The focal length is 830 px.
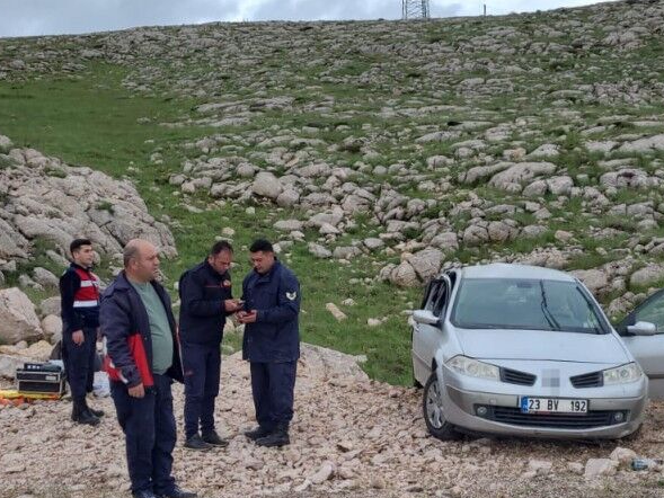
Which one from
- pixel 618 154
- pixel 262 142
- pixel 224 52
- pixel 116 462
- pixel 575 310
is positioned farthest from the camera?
pixel 224 52

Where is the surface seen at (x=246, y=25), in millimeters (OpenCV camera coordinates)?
(-5414, -14102, 52981)

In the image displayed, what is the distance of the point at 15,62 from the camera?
4331 centimetres

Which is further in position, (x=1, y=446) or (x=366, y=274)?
(x=366, y=274)

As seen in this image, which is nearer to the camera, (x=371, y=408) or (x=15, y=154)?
(x=371, y=408)

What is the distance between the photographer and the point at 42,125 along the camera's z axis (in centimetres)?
2785

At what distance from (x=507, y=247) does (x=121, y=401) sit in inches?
453

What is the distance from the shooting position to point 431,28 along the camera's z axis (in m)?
47.3

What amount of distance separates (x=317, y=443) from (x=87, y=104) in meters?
28.6

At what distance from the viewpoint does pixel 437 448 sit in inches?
294

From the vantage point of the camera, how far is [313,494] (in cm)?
637

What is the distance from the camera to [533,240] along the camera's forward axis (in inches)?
643

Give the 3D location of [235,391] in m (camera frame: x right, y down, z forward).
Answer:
(-1.15, 1.69, 9.82)

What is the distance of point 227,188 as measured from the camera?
70.2 ft

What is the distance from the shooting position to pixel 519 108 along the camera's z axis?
93.5 feet

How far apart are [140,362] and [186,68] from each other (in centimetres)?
3723

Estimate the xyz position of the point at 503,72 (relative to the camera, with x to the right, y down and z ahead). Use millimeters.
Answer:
(7335, -7545, 35870)

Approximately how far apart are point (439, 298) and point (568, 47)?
32.6m

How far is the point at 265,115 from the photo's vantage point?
29.1 metres

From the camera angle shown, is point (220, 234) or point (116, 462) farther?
point (220, 234)

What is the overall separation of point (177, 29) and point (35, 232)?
39433 millimetres

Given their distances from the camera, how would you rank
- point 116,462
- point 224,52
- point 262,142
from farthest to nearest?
1. point 224,52
2. point 262,142
3. point 116,462

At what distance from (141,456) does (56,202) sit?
11.5 m
